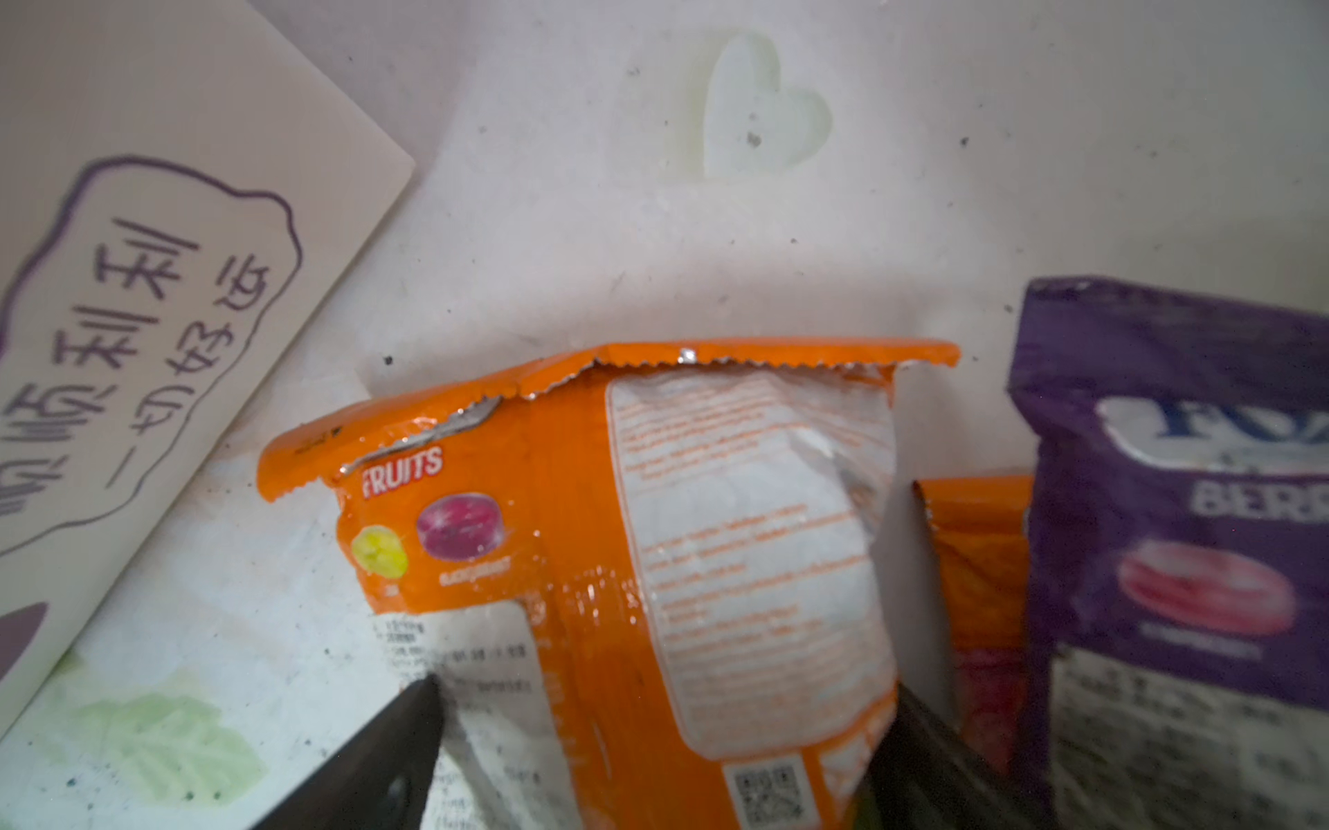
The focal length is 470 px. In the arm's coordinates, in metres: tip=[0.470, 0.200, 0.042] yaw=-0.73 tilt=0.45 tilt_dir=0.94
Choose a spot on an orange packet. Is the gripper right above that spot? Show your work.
Orange packet: at (612, 538)
Where the gripper would land: (645, 706)
Error right in the image ≈ -0.004 m
Error up in the image ≈ 0.037 m
Image right, in the arm's axes = (cos(yaw), sin(yaw)) = (cos(-0.73), sin(-0.73)) = (0.745, -0.667)
Image up, in the arm's axes = (-sin(yaw), cos(yaw)) = (0.667, 0.745)
Move = error right × image right + error up × image up = -0.004 × (0.745, -0.667) + 0.037 × (0.667, 0.745) = (0.022, 0.030) m
New position = tip + move = (0.470, 0.200) + (0.022, 0.030) = (0.492, 0.230) m
Length of the move = √(0.022² + 0.030²) = 0.037 m
Lined up (within 0.02 m)? 0.037 ≥ 0.02, so no
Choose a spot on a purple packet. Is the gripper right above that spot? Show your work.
Purple packet: at (1186, 538)
Where the gripper would land: (645, 706)
Error right in the image ≈ 0.082 m
Error up in the image ≈ 0.037 m
Image right, in the arm's axes = (cos(yaw), sin(yaw)) = (cos(-0.73), sin(-0.73)) = (0.745, -0.667)
Image up, in the arm's axes = (-sin(yaw), cos(yaw)) = (0.667, 0.745)
Move = error right × image right + error up × image up = 0.082 × (0.745, -0.667) + 0.037 × (0.667, 0.745) = (0.086, -0.027) m
New position = tip + move = (0.470, 0.200) + (0.086, -0.027) = (0.556, 0.173) m
Length of the move = √(0.086² + (-0.027)²) = 0.090 m
Lined up (within 0.02 m)? 0.090 ≥ 0.02, so no
